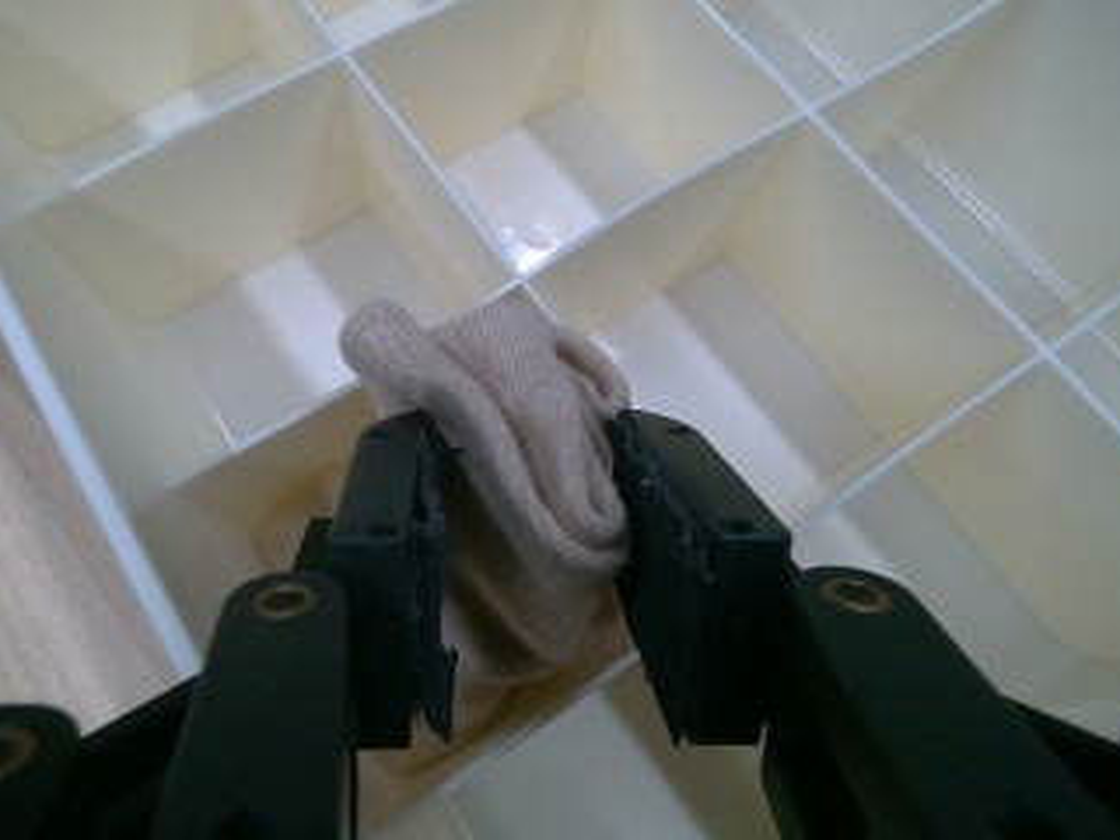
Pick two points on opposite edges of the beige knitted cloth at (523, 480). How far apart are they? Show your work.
Actual span ≈ 4.4 cm
Edges: (465, 317), (587, 657)
Apparent span = sqrt((587 - 465)^2 + (657 - 317)^2) = 361 px
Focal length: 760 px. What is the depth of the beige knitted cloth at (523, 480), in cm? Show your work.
Depth = focal length * actual span / apparent span = 760 * 4.4 / 361 = 9.3 cm
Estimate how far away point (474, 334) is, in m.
0.093
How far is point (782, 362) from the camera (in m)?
0.170
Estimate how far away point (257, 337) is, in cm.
17.2
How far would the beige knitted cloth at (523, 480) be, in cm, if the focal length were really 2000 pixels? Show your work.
Depth = focal length * actual span / apparent span = 2000 * 4.4 / 361 = 24.4 cm
